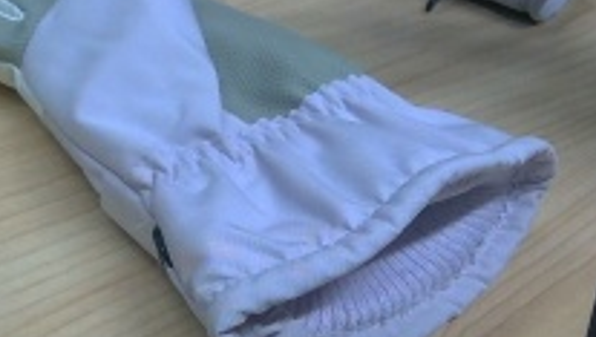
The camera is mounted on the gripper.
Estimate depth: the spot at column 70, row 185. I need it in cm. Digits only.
19.1
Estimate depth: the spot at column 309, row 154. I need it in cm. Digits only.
16.7
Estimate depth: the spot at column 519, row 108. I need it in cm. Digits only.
27.0
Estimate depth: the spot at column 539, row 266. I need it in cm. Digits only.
19.3
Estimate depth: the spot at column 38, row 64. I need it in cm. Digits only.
18.9
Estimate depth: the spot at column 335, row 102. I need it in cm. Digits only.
18.6
